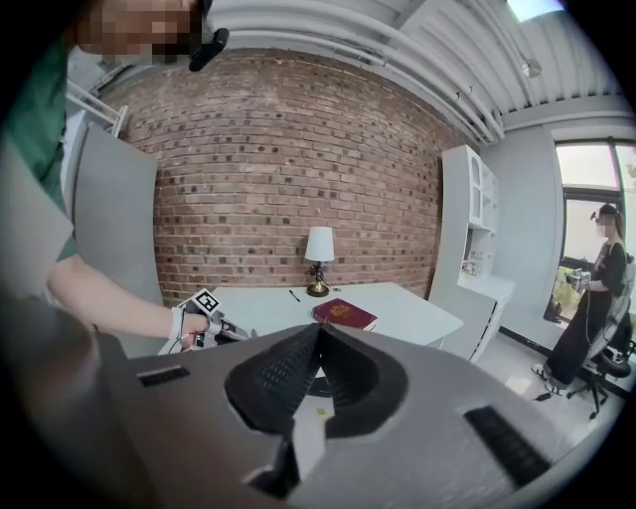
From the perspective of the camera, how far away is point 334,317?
536 millimetres

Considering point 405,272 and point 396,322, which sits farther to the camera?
point 405,272

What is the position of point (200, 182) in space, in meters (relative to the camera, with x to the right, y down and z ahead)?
(-0.677, -0.381, 0.673)

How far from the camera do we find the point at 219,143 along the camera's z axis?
65.9cm

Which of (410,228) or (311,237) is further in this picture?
(410,228)

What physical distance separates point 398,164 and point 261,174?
97.2cm

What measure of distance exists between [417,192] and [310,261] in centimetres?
102.2

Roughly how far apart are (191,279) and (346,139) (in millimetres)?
1318

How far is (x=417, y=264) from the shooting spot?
45.98 inches

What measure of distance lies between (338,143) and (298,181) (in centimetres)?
36.9

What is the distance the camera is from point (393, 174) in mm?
965

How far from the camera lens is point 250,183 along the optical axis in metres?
0.754

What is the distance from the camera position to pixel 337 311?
576 mm

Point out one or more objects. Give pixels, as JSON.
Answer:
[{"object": "standing person", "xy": [594, 289]}]

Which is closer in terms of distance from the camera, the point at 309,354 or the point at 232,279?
the point at 309,354

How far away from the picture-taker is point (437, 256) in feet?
4.058

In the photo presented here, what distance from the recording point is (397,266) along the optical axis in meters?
1.106

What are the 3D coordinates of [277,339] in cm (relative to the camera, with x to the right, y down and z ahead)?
(-2.5, 5.4, 8.0)
